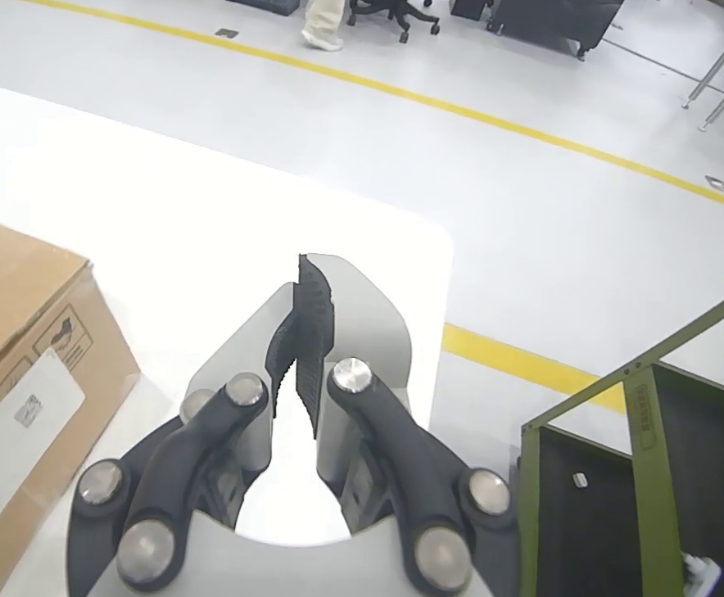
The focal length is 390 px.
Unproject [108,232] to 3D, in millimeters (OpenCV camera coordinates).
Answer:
(-310, -79, 435)

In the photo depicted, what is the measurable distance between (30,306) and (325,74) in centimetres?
221.7

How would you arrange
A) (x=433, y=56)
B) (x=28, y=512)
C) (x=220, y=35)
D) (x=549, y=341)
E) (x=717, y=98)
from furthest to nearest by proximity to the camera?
(x=717, y=98), (x=433, y=56), (x=220, y=35), (x=549, y=341), (x=28, y=512)

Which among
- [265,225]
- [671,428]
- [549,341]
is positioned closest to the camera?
[265,225]

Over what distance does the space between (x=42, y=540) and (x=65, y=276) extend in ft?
0.692

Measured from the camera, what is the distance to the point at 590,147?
2.201 m

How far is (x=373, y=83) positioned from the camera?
211.0cm

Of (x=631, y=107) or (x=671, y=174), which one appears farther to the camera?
(x=631, y=107)

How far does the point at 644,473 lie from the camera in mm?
630

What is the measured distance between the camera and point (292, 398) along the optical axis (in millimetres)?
375

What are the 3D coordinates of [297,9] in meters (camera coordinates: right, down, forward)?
(-0.437, -1.961, 2.531)

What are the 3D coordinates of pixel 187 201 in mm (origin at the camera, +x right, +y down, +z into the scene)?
(-233, -126, 490)

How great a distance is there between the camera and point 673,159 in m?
2.354

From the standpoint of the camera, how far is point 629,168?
85.17 inches

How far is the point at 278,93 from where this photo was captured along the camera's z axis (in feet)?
6.089

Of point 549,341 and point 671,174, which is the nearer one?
point 549,341

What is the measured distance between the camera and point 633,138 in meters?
2.389

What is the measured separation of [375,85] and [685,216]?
1.663 metres

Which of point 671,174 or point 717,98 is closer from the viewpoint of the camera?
point 671,174

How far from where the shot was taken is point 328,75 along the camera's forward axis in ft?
6.783

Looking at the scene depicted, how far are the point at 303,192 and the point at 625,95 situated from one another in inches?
125.25

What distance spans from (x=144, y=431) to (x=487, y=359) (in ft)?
3.516

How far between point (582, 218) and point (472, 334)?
0.917 m
